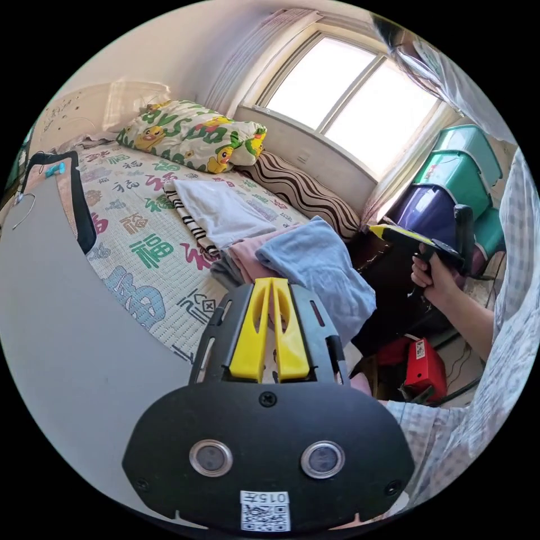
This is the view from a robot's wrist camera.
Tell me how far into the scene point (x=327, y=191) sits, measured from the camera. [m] 1.148 m
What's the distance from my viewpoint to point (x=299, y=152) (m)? 1.223 m
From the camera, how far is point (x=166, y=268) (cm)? 34.4 cm
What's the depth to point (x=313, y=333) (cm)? 7.7 cm
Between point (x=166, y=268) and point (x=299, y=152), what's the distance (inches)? 60.8 in
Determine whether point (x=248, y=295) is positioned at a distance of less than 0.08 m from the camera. no
